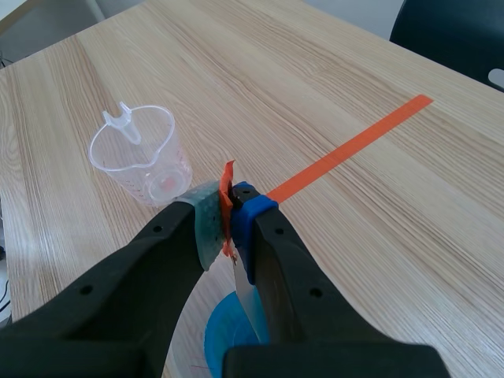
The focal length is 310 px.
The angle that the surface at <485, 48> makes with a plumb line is 23 deg.
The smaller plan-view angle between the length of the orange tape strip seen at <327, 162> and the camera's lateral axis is 32 deg.
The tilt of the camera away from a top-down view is 37 deg.
